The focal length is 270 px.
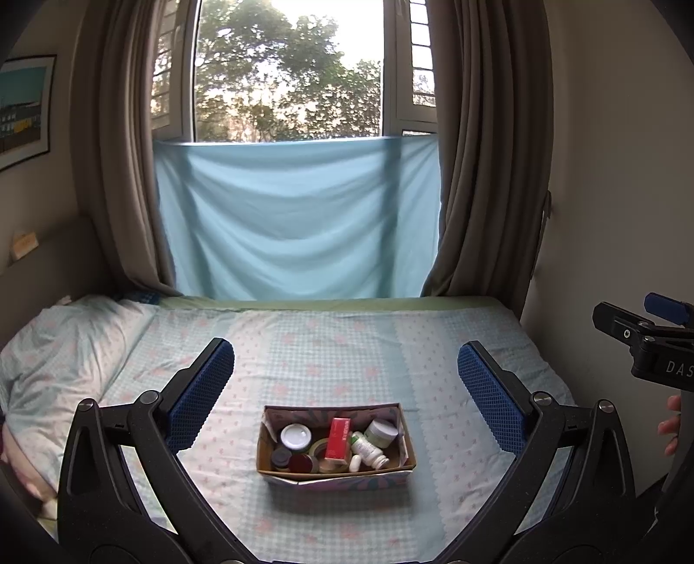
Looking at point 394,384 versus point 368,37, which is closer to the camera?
point 394,384

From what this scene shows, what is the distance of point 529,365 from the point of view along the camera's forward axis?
70.3 centimetres

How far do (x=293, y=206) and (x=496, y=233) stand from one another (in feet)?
2.81

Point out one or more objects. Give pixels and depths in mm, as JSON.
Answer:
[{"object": "red box", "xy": [338, 438], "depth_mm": 486}]

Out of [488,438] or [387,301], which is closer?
[488,438]

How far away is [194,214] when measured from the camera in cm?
109.5

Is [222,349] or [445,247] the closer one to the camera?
[222,349]

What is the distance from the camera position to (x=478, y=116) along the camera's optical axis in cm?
72.8

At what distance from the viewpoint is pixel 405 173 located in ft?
3.48

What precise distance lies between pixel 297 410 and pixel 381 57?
1.27 metres

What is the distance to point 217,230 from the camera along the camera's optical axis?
113.7 cm

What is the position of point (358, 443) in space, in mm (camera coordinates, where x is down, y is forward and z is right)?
(400, 504, 24)

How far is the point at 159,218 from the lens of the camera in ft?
3.21

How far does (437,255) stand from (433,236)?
0.18 meters

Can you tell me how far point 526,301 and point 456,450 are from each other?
83.3 centimetres

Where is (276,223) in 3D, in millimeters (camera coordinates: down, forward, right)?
(-182, 1136, -311)

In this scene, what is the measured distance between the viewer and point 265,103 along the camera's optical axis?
36.91 inches

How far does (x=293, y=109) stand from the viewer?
959mm
